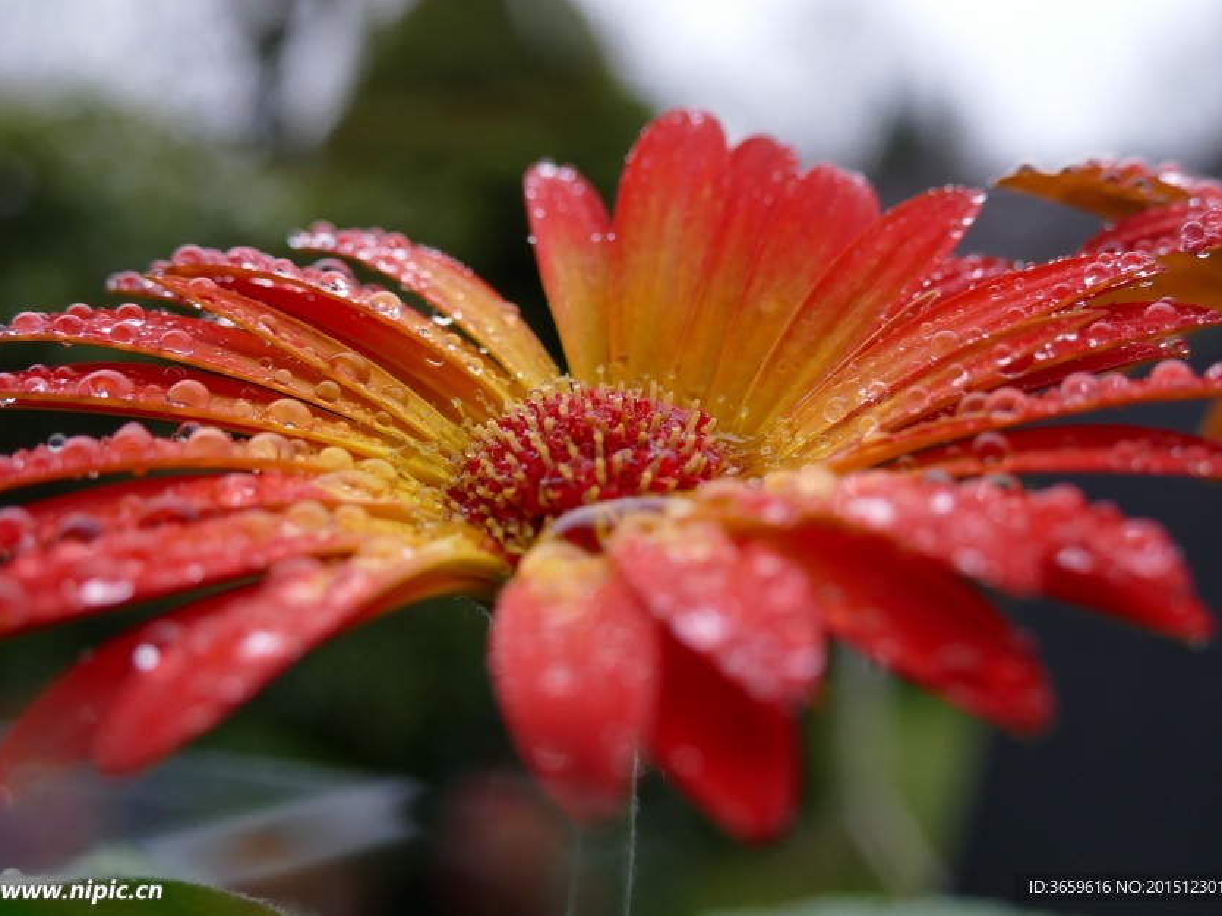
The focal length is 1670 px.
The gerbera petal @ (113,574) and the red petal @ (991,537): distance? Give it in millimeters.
58

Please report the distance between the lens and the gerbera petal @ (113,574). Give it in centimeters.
11.2

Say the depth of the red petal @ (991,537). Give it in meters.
0.102

